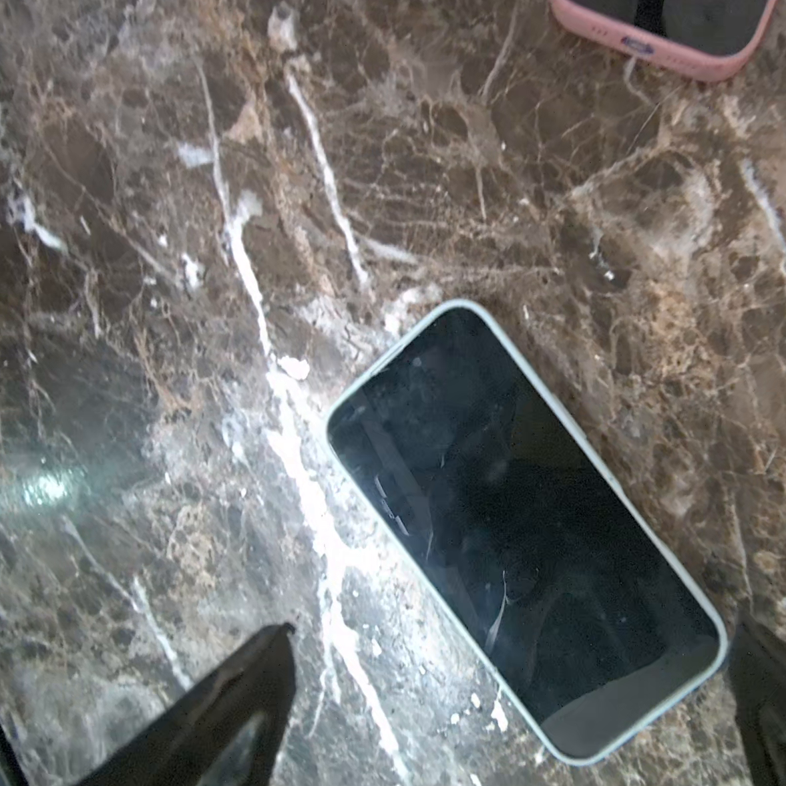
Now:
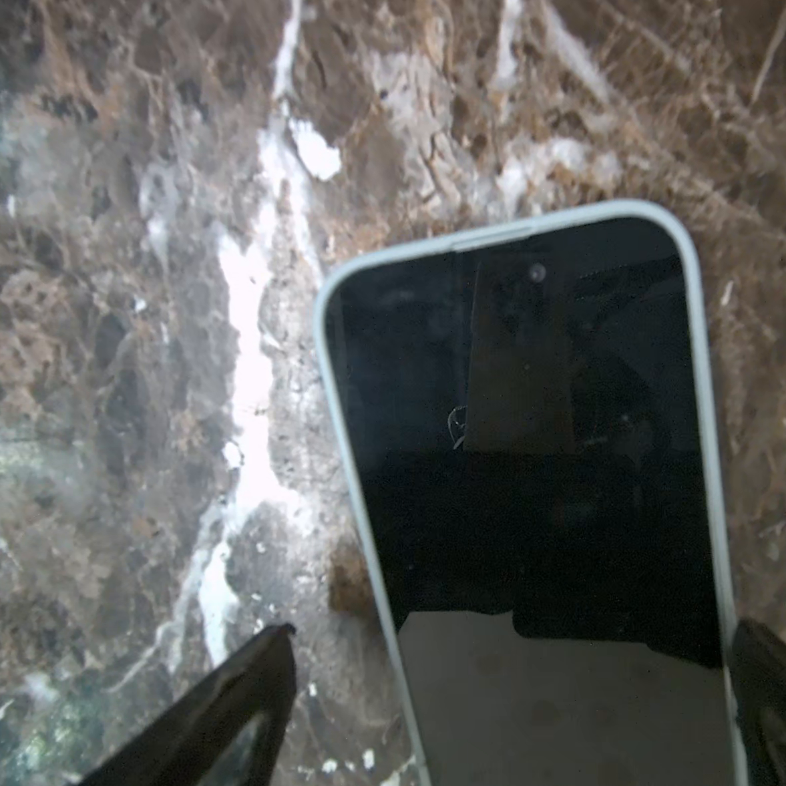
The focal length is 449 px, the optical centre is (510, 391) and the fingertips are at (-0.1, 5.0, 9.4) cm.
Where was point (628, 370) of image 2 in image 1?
[486, 381]
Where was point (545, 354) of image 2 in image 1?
[440, 398]
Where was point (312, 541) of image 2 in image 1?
[381, 574]
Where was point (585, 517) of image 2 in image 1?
[505, 469]
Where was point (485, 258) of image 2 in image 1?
[389, 369]
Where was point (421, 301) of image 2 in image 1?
[370, 407]
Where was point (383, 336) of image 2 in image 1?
[360, 434]
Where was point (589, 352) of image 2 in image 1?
[460, 383]
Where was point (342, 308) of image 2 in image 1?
[334, 432]
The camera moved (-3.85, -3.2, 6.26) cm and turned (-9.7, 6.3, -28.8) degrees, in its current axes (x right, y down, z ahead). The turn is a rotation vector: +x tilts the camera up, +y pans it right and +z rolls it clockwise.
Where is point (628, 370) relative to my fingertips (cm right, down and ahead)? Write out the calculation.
Same point in image 1: (486, 381)
Lens distortion: small
Corrected for the turn = (486, 381) rotated by (9.7, -6.3, 28.8) degrees = (464, 283)
Disparity in x = 464 − 628 = -164 px
Pixels from centre = 464 − 510 = -46 px
Depth = (focal length × move right − pixels from centre × move ahead) ÷ disparity = (449 × (-3.85) − (-46) × 6.26) ÷ (-164) = (-1728.65 − (-287.96)) ÷ (-164) = -1440.69 ÷ (-164) = 8.8 cm
Right of the camera = (x − centre x) × depth ÷ focal length = (628 − 510) × 8.8 ÷ 449 = 2.3 cm
Down from the camera = (y − centre y) × depth ÷ focal length = (370 − 391) × 8.8 ÷ 449 = -0.4 cm
From the fingertips = (right, down, depth) − fingertips = (2.3, -0.4, 8.8) − (-0.1, 5.0, 9.4) = (2.4, -5.4, -0.6) cm
Between the fingers? no
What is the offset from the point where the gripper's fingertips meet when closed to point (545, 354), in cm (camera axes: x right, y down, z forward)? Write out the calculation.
Same point in image 1: (440, 398)
Lens distortion: small
Corrected for the turn = (440, 398) rotated by (9.7, -6.3, 28.8) degrees = (413, 275)
Disparity in x = 413 − 545 = -132 px
Pixels from centre = 413 − 510 = -97 px
Depth = (focal length × move right − pixels from centre × move ahead) ÷ disparity = (449 × (-3.85) − (-97) × 6.26) ÷ (-132) = (-1728.65 − (-607.22)) ÷ (-132) = -1121.43 ÷ (-132) = 8.5 cm
Right of the camera = (x − centre x) × depth ÷ focal length = (545 − 510) × 8.5 ÷ 449 = 0.7 cm
Down from the camera = (y − centre y) × depth ÷ focal length = (354 − 391) × 8.5 ÷ 449 = -0.7 cm
From the fingertips = (right, down, depth) − fingertips = (0.7, -0.7, 8.5) − (-0.1, 5.0, 9.4) = (0.8, -5.7, -0.9) cm
Between the fingers? no
